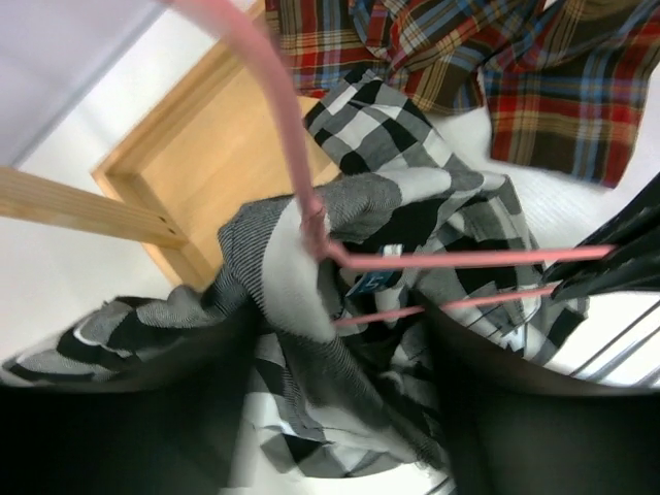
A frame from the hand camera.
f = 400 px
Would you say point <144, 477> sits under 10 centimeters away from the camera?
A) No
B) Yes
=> B
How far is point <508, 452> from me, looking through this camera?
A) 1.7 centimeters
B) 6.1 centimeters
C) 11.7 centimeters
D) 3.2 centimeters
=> B
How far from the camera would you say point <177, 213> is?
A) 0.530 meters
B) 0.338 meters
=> A
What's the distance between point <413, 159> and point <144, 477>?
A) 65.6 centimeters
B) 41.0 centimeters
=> B
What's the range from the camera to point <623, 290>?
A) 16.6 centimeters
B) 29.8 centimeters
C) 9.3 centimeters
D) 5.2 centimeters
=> A
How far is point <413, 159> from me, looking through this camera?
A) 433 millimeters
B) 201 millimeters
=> A
